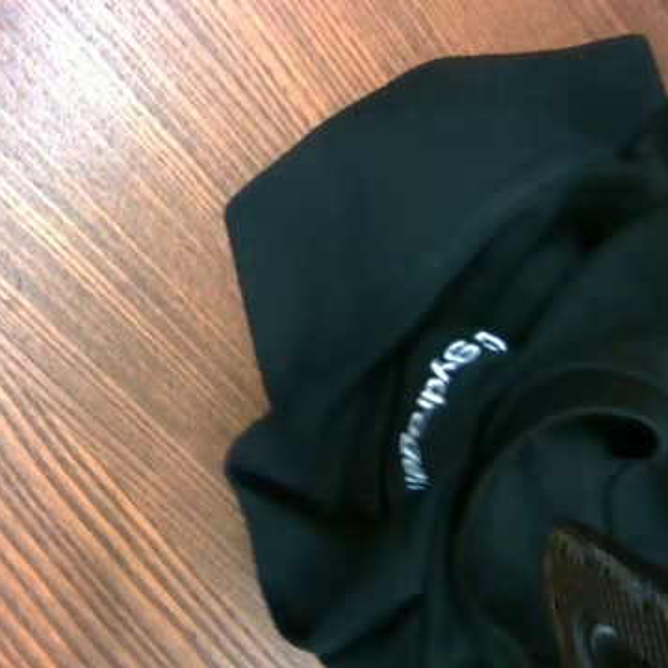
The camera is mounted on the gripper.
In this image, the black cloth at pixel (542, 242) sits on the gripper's right.
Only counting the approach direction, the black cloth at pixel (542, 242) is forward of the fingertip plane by 0.12m.
